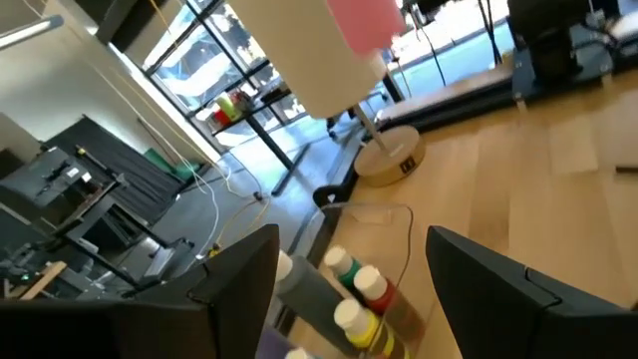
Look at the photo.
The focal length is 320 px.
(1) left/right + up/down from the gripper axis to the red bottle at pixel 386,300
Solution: 2.1 inches to the right, 6.5 inches down.
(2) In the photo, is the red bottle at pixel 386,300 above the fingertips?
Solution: No.
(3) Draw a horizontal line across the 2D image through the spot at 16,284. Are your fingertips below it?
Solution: No.
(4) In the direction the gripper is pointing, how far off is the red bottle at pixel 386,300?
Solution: 6.5 inches.
